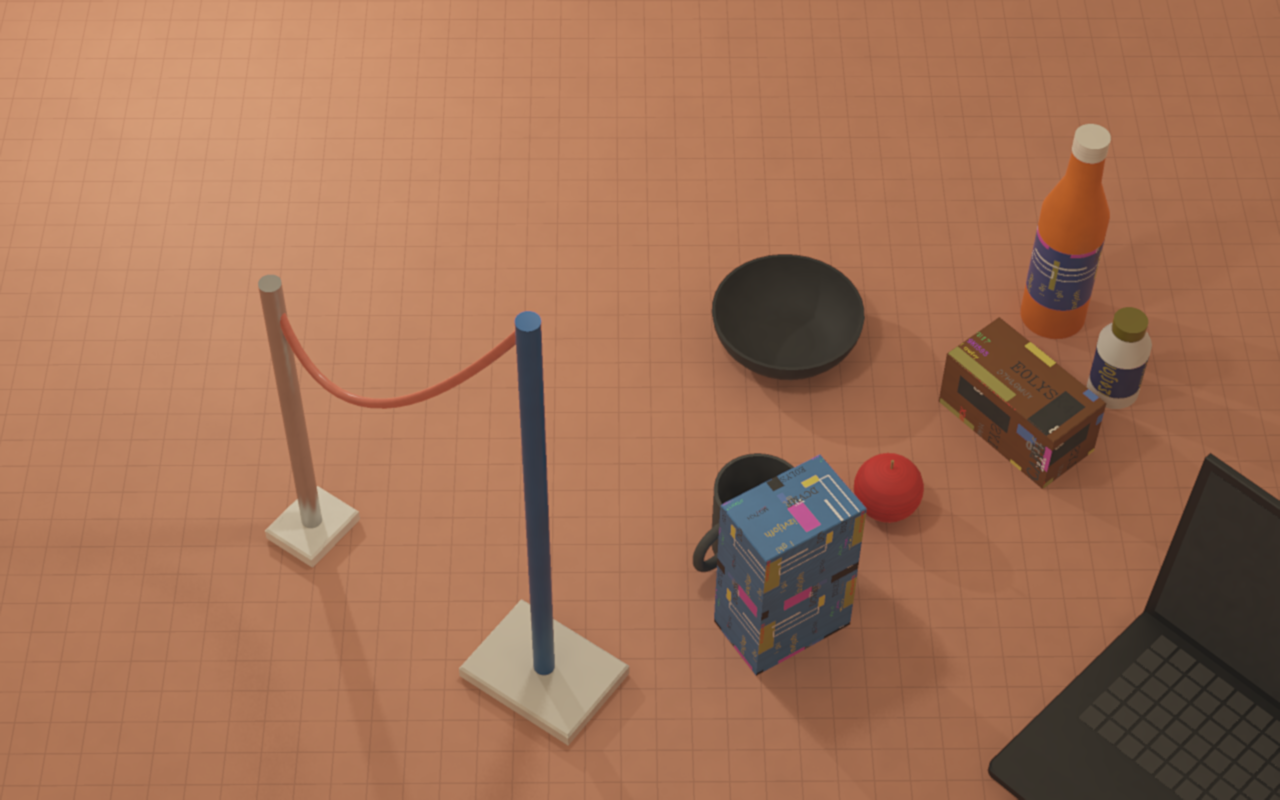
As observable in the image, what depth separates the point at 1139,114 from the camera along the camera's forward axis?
2.301m

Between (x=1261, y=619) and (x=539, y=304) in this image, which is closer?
(x=1261, y=619)

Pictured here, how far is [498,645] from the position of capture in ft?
6.199

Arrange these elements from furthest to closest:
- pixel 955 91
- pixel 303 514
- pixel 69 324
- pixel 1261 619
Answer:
pixel 955 91, pixel 69 324, pixel 303 514, pixel 1261 619

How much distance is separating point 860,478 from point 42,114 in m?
0.915

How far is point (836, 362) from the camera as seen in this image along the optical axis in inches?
80.63

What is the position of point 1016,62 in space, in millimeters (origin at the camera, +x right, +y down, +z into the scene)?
(382, -343, 2346)

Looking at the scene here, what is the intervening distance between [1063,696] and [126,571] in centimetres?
78.6

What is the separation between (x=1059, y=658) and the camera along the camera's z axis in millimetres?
1903

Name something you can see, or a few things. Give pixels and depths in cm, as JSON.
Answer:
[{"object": "box", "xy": [788, 563], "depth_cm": 178.3}, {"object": "bowl", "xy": [787, 316], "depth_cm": 212.7}]

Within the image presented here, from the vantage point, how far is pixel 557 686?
6.120 ft

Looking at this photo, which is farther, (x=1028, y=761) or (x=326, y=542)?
(x=326, y=542)

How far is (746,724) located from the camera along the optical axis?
73.31 inches

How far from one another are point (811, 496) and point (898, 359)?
33.8 cm

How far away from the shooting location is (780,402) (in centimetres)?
206.9

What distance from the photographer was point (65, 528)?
1.977 metres

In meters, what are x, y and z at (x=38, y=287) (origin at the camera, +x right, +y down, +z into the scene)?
(-0.559, -0.105, 2.148)

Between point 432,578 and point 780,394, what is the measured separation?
1.187 feet
